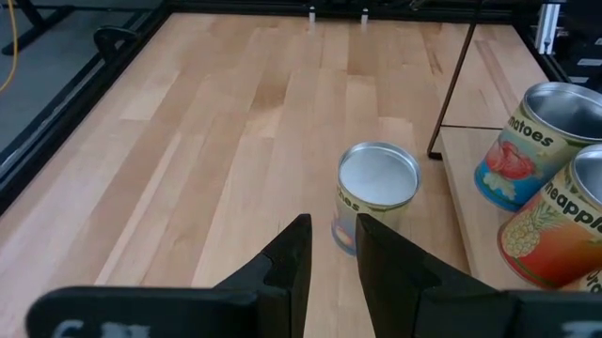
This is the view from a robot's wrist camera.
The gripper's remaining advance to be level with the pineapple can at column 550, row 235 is 9 cm.
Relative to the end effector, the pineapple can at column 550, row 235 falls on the right.
